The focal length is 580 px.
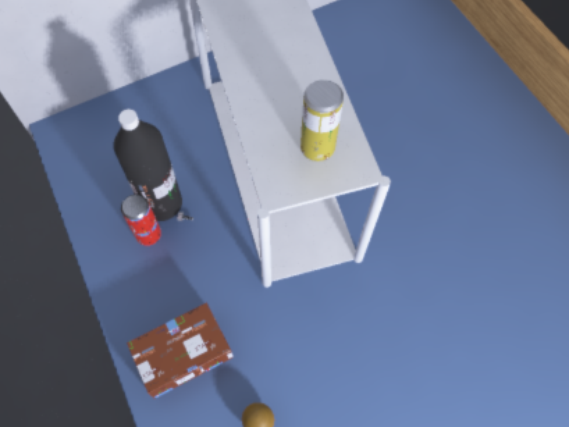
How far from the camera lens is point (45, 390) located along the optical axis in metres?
1.943

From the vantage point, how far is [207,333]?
40.60 inches

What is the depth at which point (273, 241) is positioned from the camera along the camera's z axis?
1.169m

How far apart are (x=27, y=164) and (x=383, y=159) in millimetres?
1665

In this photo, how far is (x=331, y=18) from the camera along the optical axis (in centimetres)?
143.0

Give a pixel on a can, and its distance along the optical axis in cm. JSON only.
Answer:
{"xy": [320, 120], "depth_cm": 79.0}

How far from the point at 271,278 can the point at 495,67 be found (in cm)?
71.6

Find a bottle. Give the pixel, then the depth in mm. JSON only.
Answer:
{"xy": [148, 164], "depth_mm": 992}

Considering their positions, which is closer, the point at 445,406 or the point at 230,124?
the point at 445,406

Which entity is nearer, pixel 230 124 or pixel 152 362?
pixel 152 362

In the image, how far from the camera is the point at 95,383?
6.420ft

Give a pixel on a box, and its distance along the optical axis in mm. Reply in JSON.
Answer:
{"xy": [180, 351], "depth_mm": 1016}

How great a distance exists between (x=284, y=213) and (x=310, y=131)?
0.393 meters

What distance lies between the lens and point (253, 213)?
3.920 ft

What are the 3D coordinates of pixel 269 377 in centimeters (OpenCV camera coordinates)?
(-2.8, 29.8, 106.0)

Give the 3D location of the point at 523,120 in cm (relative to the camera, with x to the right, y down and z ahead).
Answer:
(51.1, -20.0, 130.5)

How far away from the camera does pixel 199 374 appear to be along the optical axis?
1.056m

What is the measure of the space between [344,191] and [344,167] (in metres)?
0.040

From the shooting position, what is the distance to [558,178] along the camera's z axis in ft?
4.080
